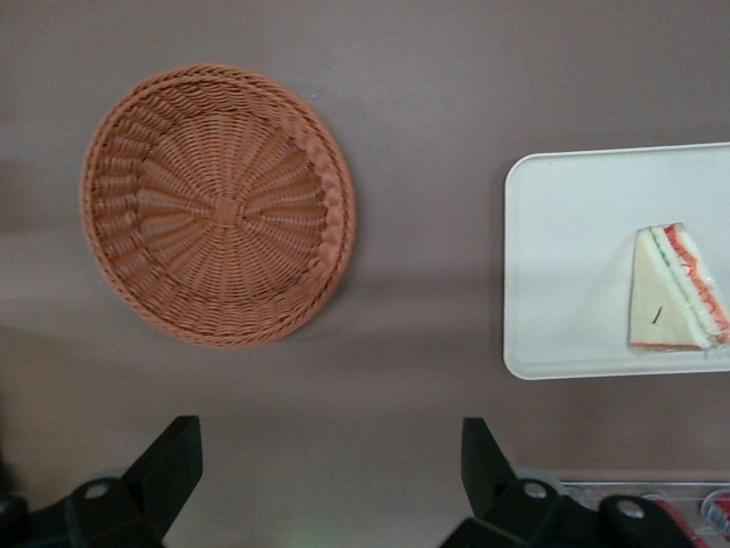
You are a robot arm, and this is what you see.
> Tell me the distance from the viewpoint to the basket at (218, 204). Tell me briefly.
Estimated at 19.7 in.
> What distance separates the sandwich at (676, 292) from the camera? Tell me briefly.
Roughly 18.3 in from the viewpoint.
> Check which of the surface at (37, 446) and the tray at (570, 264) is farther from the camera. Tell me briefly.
It would be the surface at (37, 446).
